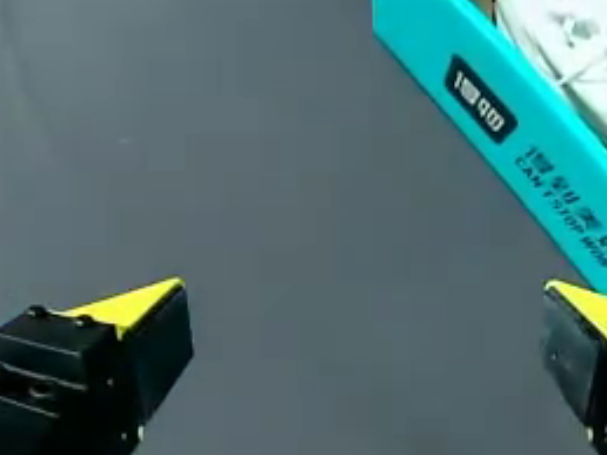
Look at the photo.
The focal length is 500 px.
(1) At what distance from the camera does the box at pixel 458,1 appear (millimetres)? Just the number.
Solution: 219
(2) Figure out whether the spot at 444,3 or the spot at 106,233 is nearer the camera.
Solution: spot at 444,3
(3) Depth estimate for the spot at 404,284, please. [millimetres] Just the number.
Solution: 347
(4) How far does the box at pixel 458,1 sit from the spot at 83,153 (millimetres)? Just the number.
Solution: 326
